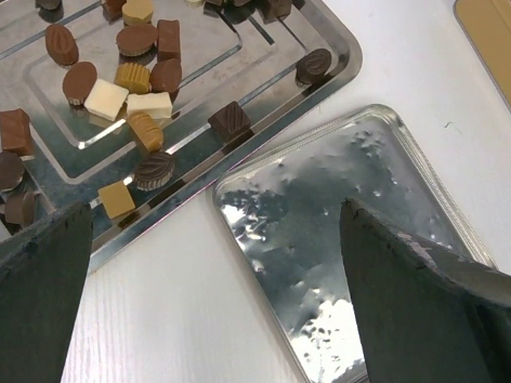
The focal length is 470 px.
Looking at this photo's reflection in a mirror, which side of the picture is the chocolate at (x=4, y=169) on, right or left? right
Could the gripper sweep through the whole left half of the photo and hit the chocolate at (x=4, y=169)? yes
